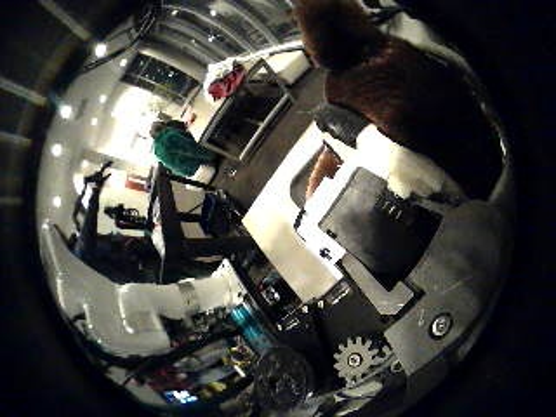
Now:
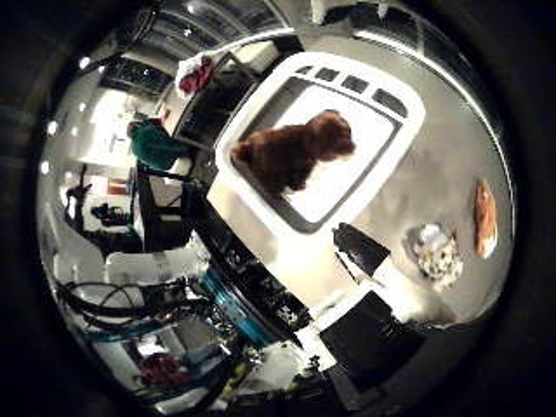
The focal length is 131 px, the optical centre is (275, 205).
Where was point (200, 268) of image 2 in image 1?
[231, 300]
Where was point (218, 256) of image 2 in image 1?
[253, 290]
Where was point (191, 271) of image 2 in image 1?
[221, 304]
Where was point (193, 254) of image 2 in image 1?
[224, 285]
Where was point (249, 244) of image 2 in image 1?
[293, 283]
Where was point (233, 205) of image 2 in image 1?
[277, 237]
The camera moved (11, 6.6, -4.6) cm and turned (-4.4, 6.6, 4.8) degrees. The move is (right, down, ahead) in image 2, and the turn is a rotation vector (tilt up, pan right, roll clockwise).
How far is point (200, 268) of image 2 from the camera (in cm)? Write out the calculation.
Match in image 1: (231, 300)
Lens distortion: too large to triangulate
Estimated depth: about 39.7 cm
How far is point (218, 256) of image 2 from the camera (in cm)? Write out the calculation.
Match in image 1: (253, 290)
Lens distortion: too large to triangulate
Estimated depth: about 41.1 cm
